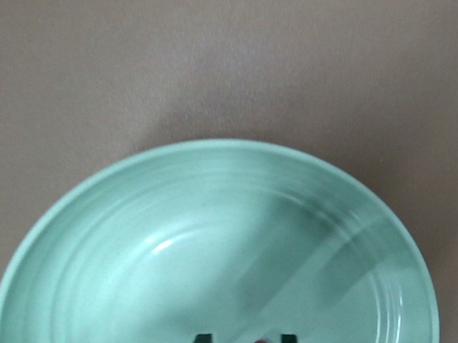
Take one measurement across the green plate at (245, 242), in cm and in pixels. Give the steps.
True size ≈ 18.2 cm
Edge pixels: (0, 287), (432, 287)
Size in the image = 432 - 0 = 432 px
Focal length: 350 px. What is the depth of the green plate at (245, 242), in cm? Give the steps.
Depth = focal length * true size / size in the image = 350 * 18.2 / 432 = 14.7 cm
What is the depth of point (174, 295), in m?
0.164
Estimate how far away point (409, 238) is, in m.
0.151
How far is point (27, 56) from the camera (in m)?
0.147
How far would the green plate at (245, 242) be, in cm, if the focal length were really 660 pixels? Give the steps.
Depth = focal length * true size / size in the image = 660 * 18.2 / 432 = 27.8 cm
